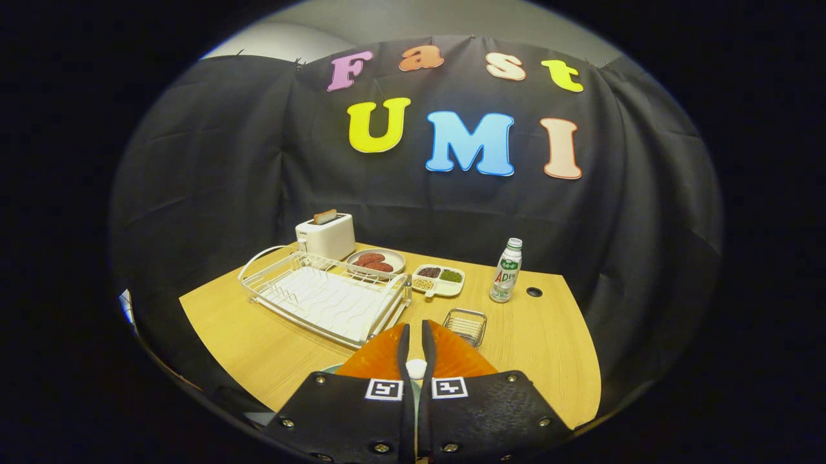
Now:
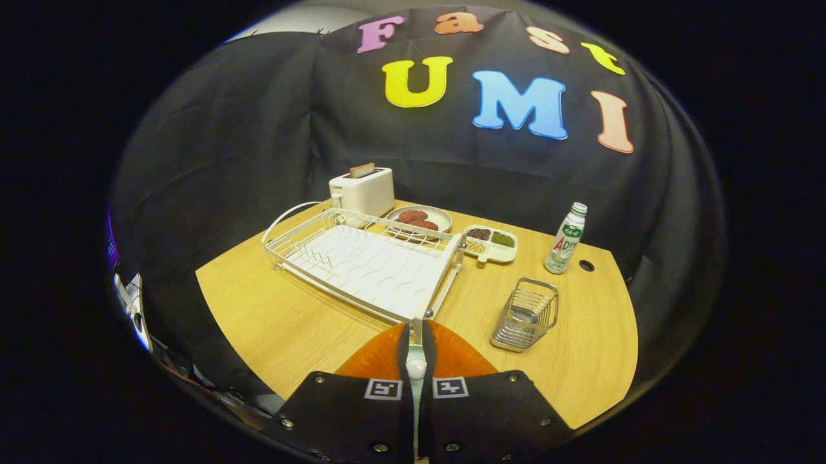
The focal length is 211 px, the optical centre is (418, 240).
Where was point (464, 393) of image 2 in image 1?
on the gripper
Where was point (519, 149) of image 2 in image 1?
[468, 189]
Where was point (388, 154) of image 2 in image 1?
[351, 199]
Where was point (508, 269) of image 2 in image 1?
[454, 301]
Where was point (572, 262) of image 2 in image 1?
[517, 290]
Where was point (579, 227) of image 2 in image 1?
[516, 260]
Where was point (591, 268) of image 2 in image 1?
[539, 293]
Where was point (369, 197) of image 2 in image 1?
[331, 242]
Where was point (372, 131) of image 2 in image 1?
[336, 176]
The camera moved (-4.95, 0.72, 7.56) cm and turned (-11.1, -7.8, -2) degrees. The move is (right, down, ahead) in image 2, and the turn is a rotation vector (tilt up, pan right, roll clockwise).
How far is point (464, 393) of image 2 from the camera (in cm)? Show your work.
Same point in image 1: it moves with the camera, so can't triangulate
Depth ≈ 5.8 cm
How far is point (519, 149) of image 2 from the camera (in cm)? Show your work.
Same point in image 1: (468, 189)
Lens distortion: too large to triangulate
Depth ≈ 58.5 cm
